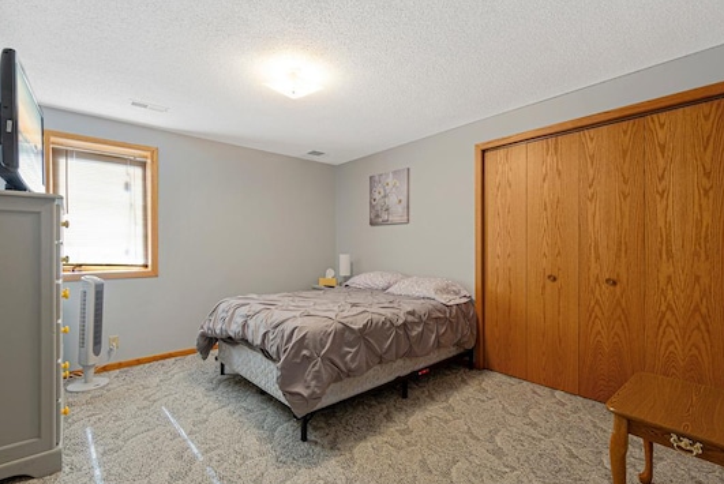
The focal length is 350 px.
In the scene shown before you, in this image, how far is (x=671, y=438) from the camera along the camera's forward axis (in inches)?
49.3

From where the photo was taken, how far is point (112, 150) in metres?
3.38

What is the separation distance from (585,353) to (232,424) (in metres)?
2.64

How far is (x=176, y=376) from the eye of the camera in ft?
10.0

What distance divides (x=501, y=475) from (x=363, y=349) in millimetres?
998

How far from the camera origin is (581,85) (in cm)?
276

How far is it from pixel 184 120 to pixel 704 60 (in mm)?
3927

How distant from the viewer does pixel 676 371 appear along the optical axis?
2.38 m

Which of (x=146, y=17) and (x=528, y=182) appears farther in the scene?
(x=528, y=182)

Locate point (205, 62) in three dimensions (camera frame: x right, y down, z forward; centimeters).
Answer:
(-103, -117, 232)

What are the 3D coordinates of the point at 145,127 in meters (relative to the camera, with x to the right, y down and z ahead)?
(-2.17, -1.14, 3.51)

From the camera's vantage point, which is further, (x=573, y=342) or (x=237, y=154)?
(x=237, y=154)

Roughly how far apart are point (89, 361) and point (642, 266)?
4.26m

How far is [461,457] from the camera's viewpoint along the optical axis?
193 cm

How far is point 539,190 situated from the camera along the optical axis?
3040 mm

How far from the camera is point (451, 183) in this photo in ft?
12.0

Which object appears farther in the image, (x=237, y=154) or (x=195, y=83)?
(x=237, y=154)

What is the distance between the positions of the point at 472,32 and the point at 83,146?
11.2 ft

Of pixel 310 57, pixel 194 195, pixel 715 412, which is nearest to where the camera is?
pixel 715 412

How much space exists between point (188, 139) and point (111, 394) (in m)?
2.56

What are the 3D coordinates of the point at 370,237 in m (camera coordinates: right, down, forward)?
(0.10, -0.04, 4.59)

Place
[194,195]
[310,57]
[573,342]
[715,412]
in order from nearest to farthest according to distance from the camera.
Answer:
1. [715,412]
2. [310,57]
3. [573,342]
4. [194,195]

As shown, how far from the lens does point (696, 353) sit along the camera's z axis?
2308 mm
